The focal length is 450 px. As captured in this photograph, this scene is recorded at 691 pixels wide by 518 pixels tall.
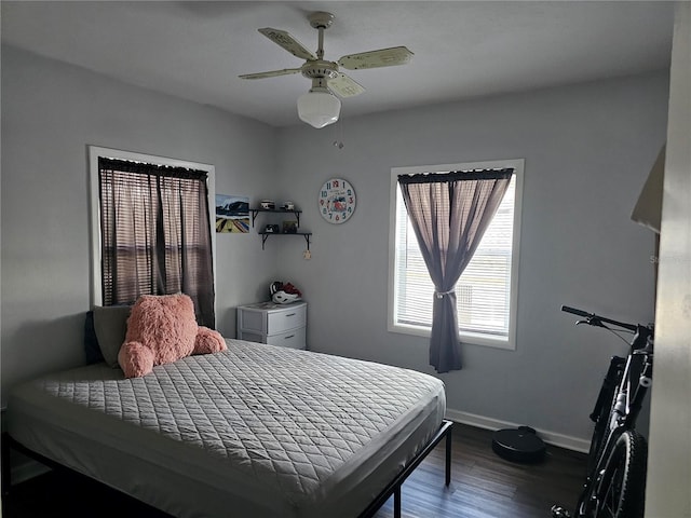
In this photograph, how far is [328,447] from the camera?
6.45 feet

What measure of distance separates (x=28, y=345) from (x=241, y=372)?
1334mm

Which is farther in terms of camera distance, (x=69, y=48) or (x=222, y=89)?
(x=222, y=89)

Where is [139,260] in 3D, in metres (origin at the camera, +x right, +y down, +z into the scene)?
(-1.55, 0.01, 3.43)

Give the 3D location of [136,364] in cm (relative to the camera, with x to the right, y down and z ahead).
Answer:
(-127, 64, 277)

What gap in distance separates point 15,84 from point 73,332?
158 cm

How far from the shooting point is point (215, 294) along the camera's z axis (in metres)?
4.04

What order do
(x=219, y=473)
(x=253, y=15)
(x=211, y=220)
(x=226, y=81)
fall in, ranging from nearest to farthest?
(x=219, y=473) < (x=253, y=15) < (x=226, y=81) < (x=211, y=220)

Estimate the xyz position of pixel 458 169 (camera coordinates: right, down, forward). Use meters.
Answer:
(0.91, -0.72, 3.66)

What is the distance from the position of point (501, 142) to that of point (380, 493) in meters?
2.64

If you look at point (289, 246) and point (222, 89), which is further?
point (289, 246)

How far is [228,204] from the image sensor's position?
413cm

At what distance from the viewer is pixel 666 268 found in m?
0.53

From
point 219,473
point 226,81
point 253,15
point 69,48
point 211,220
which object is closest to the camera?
point 219,473

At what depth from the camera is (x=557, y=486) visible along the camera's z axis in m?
2.82

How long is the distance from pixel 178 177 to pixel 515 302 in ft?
9.32

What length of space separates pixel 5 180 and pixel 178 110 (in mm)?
1391

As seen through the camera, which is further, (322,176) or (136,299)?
(322,176)

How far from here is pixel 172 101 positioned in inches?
141

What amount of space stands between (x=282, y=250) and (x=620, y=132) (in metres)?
3.08

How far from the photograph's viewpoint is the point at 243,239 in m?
4.31

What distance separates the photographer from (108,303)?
325 cm

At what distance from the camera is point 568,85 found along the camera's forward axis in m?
3.21
